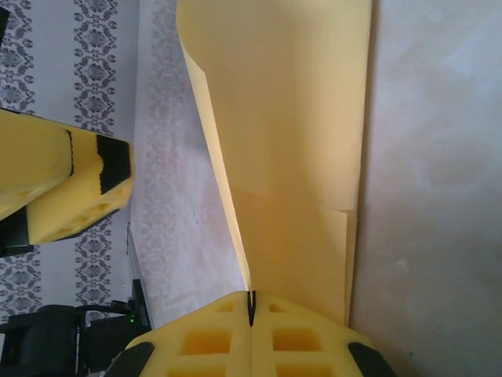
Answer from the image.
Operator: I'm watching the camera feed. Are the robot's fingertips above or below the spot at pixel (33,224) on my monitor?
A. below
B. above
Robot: A. below
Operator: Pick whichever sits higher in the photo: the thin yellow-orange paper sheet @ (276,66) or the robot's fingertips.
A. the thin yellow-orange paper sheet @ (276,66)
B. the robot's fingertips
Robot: A. the thin yellow-orange paper sheet @ (276,66)
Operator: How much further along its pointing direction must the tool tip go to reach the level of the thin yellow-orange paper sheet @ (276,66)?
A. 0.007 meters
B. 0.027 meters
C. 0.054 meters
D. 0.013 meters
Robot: B. 0.027 meters
